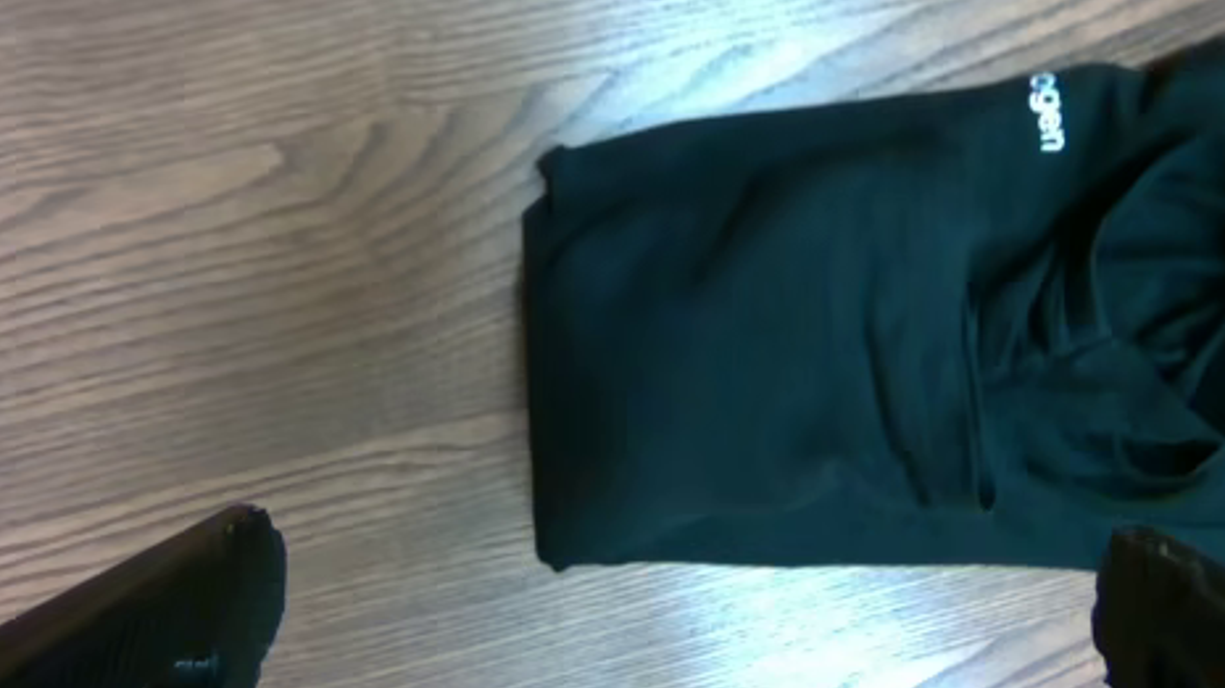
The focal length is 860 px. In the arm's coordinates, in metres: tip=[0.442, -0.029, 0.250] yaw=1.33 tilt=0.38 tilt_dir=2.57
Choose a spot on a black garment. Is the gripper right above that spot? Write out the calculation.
Black garment: at (920, 341)
Where the gripper would land: (611, 291)
Gap right in the picture ≈ 0.113 m
Gap up in the picture ≈ -0.019 m
Picture right, in the arm's axes = (cos(yaw), sin(yaw)) = (cos(1.33), sin(1.33)) = (0.238, 0.971)
Picture up, in the arm's axes = (-sin(yaw), cos(yaw)) = (-0.971, 0.238)
Move = gap right × picture right + gap up × picture up = 0.113 × (0.238, 0.971) + (-0.019) × (-0.971, 0.238) = (0.045, 0.105) m
Goal = tip + move = (0.442, -0.029) + (0.045, 0.105) = (0.487, 0.076) m
Distance to move = √(0.045² + 0.105²) = 0.114 m
Lined up (within 0.02 m)? 0.114 ≥ 0.02, so no
